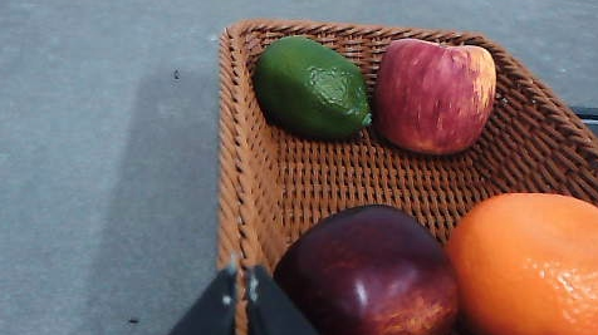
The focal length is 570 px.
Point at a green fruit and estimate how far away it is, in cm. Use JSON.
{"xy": [308, 85], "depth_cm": 34.8}
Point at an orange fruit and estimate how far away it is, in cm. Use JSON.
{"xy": [542, 261], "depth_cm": 21.0}
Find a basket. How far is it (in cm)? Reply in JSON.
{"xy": [283, 180], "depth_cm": 33.6}
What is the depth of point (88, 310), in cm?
26.0
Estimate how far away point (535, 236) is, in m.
0.22
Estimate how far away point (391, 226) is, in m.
0.21
